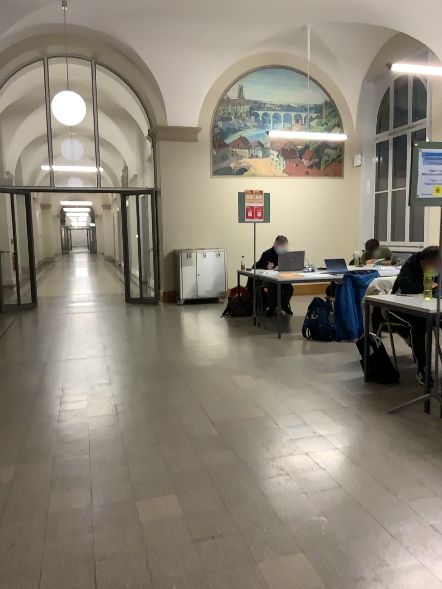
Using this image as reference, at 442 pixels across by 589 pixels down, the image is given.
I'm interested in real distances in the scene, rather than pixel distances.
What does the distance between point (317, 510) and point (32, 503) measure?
1.34 meters

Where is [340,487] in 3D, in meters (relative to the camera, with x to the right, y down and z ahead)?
(0.59, 0.98, 2.41)

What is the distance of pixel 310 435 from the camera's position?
120 inches

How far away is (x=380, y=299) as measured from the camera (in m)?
3.86

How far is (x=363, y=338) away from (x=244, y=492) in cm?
219

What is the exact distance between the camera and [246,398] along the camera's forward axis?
374cm

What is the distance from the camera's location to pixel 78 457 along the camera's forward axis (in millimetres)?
2789

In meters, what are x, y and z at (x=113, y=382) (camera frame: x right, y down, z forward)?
(-0.91, 0.80, 4.19)

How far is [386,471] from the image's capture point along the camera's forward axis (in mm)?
2570

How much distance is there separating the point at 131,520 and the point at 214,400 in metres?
1.57

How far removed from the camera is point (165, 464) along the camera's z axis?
268 centimetres

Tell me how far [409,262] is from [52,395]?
3.15 m

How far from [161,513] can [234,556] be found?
17.7 inches

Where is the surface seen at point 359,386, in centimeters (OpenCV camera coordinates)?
(111, 79, 394)

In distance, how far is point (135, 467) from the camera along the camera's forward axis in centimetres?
266

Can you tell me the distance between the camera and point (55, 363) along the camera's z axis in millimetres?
4793

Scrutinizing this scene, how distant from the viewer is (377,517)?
7.07 feet
